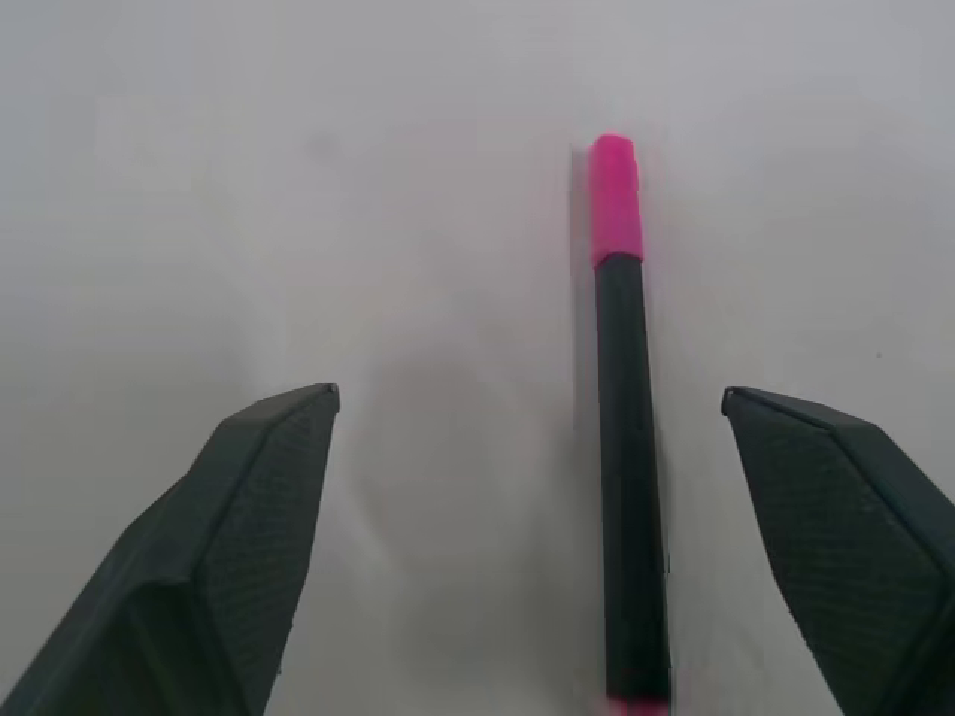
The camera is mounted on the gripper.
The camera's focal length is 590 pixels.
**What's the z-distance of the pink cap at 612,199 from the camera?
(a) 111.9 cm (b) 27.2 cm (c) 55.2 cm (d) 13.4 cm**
d

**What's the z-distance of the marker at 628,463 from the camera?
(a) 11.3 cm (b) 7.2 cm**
a

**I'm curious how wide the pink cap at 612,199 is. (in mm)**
11 mm

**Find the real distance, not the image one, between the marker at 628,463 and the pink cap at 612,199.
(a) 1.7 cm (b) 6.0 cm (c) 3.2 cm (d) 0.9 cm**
b

